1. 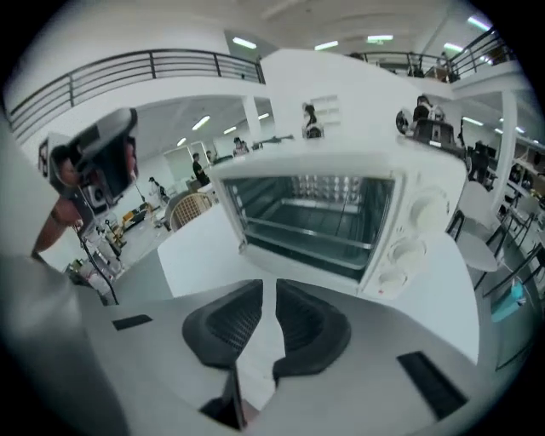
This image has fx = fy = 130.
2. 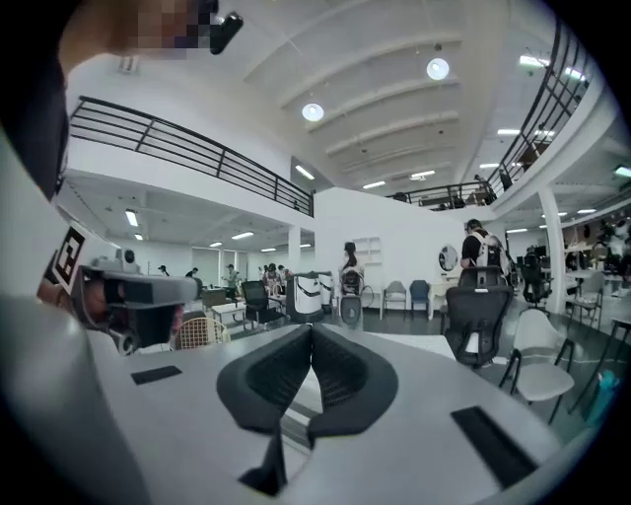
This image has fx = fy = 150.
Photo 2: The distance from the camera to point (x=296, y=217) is 382.7 cm.
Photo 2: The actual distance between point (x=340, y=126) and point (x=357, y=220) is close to 330.1 cm.
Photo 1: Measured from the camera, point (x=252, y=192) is 36.4 cm away.
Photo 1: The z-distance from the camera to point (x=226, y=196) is 29.8 cm.
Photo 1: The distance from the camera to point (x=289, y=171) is 16.5 cm.
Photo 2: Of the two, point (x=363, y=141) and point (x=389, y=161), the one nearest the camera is point (x=363, y=141).
